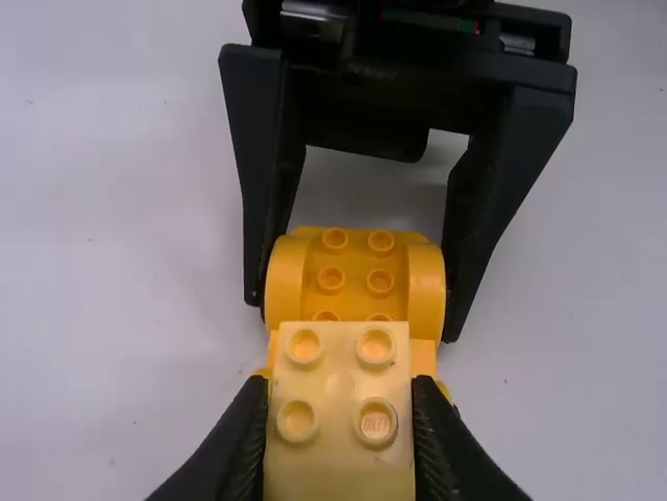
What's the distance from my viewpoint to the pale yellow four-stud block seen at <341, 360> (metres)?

0.09m.

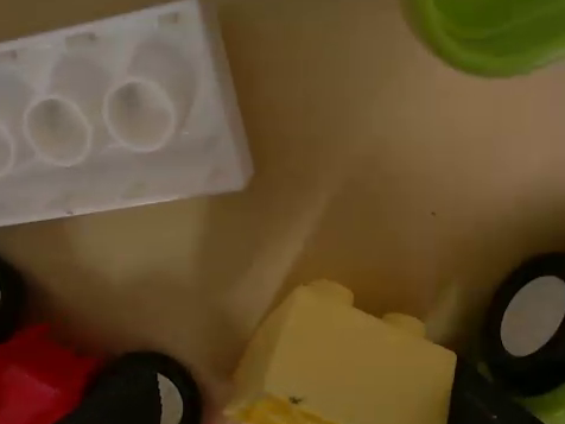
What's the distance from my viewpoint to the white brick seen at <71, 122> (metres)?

0.09m.

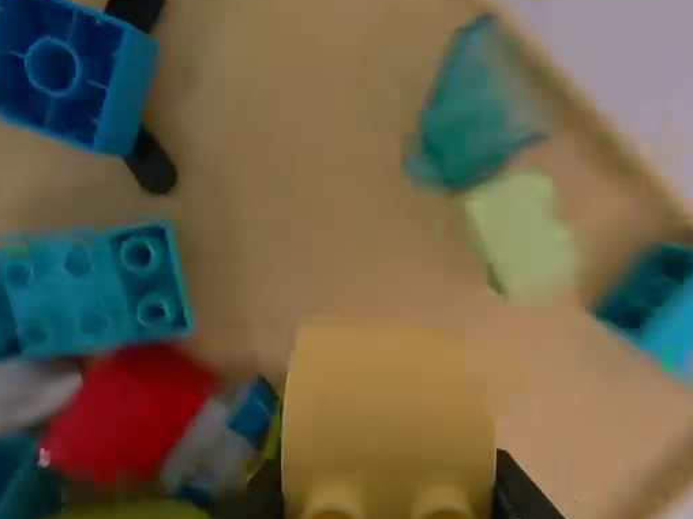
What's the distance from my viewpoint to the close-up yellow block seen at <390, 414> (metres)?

0.08m.

